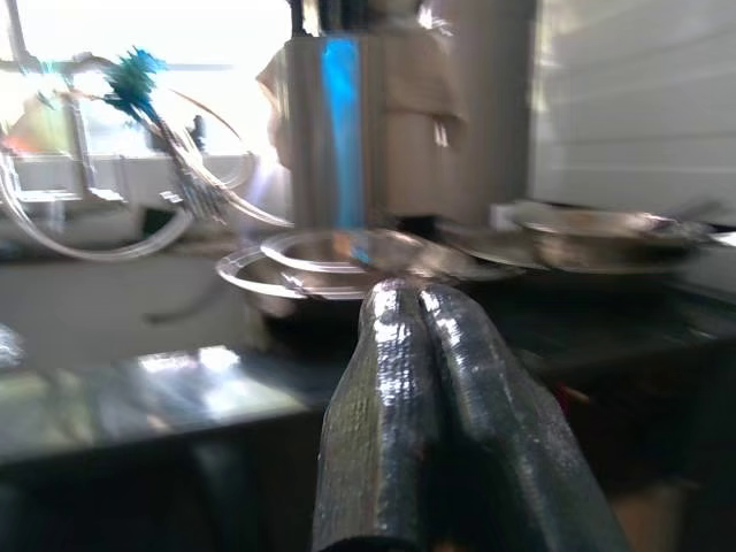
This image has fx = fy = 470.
Operator: How far would I have to move to get from point 607,135 to point 46,216 in a straight line? In inches, please. Format: JSON
Robot: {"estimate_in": 28.3}
Operator: Guess how far point 315,63 is from the lens. In inches, please. Format: JSON
Robot: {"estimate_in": 18.8}
Operator: Give me the range from the camera to point 46,216. In inches, please. Format: JSON
Robot: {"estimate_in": 23.8}
Operator: Guess how far point 422,133 is from the lens. In inches, please. Format: JSON
Robot: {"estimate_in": 24.5}
Operator: Let me know whether point 607,135 is farther from the camera than 10 inches. Format: JSON
Robot: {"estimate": true}
